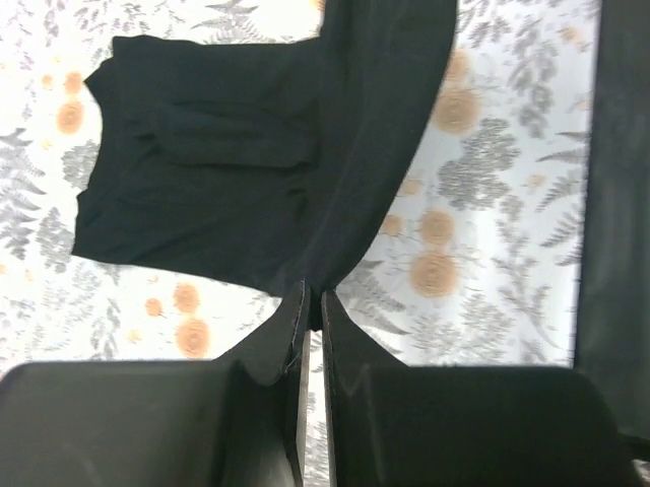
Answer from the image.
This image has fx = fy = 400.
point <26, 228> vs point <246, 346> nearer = point <246, 346>
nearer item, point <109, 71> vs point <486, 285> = point <486, 285>
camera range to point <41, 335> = 17.1 inches
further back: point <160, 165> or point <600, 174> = point <160, 165>
